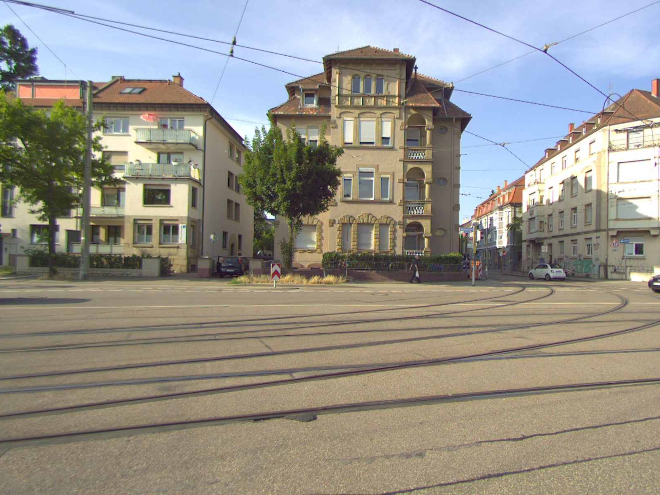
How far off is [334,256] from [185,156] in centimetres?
1565

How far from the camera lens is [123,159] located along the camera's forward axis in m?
31.6

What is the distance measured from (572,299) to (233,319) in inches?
463

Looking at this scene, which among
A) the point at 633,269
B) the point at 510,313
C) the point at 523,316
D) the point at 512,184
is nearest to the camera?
the point at 523,316

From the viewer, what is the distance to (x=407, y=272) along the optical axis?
85.6ft

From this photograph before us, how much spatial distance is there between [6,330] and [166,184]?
25.6m

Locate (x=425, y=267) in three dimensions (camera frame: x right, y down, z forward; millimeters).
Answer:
(6497, 1284, 27151)

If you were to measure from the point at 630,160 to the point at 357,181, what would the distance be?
26177 mm

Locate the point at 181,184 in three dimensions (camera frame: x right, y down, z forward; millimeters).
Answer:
(-11214, -4618, 31419)

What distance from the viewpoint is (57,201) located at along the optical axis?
24934 mm

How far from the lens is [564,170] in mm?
45691

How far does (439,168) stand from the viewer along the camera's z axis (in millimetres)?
32109

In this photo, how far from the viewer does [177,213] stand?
1238 inches

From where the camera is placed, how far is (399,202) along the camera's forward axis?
99.3 ft

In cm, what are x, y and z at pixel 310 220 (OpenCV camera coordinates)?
(-154, -209, 3266)

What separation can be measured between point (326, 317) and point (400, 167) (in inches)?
906

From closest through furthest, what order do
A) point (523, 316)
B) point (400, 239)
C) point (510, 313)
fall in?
point (523, 316)
point (510, 313)
point (400, 239)

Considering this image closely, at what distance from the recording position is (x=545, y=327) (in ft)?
26.7

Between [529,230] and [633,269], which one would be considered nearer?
[633,269]

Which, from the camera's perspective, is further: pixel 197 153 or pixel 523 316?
pixel 197 153

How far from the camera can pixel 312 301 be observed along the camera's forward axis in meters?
12.2

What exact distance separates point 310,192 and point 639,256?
32.5 metres

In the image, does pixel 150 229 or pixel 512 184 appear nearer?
pixel 150 229
